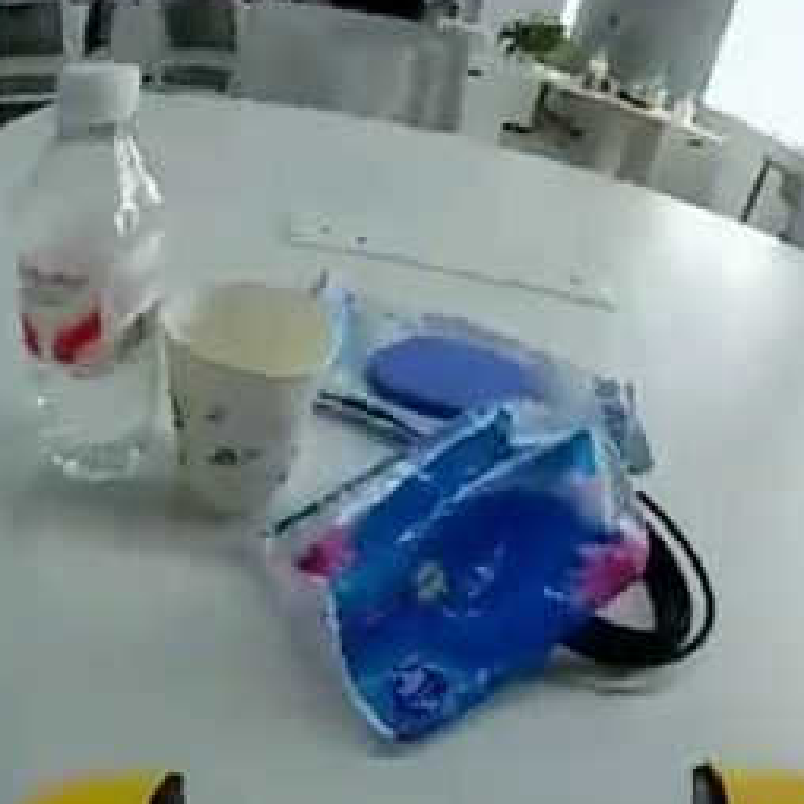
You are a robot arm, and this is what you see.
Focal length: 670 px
Were the photo reflected across its vertical midline, where would the paper cup end up, right or left? right
Picture this frame reflected across its vertical center line. On which side of the blue tissue pack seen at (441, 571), right or left, does the paper cup land? right
Using the usual image convention with the origin at the top-left corner, which has a smaller row index: the blue tissue pack or the paper cup? the paper cup
